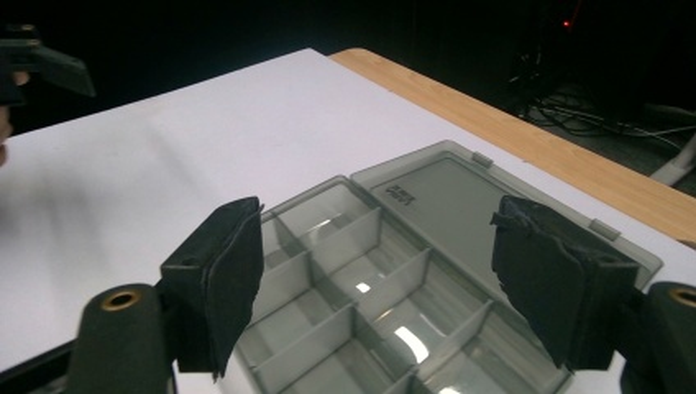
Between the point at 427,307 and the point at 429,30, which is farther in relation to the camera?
the point at 429,30

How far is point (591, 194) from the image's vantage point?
1.140 ft

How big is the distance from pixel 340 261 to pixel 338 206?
0.185 ft

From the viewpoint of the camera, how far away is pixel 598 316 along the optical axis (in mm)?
65

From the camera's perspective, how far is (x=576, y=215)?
301 millimetres

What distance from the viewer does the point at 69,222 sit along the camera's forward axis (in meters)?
0.317

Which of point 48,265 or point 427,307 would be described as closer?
point 427,307

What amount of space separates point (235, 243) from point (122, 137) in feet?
1.388

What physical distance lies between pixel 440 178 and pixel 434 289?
4.75 inches

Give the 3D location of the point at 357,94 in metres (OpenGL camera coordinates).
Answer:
(0.013, 0.136, -0.475)

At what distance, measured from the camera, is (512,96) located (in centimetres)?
157.5

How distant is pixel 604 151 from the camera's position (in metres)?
1.437

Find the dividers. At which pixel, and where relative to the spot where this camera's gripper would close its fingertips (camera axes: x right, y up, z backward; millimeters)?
(347, 242), offset (-9, -26, -143)

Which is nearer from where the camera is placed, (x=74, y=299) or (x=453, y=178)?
(x=74, y=299)

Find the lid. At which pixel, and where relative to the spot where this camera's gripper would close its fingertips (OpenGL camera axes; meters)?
[444, 197], offset (0.077, 0.006, -0.206)

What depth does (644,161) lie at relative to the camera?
4.530ft

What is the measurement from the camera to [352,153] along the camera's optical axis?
14.92 inches

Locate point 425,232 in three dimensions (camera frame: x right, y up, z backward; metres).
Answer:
(0.064, -0.029, -0.291)
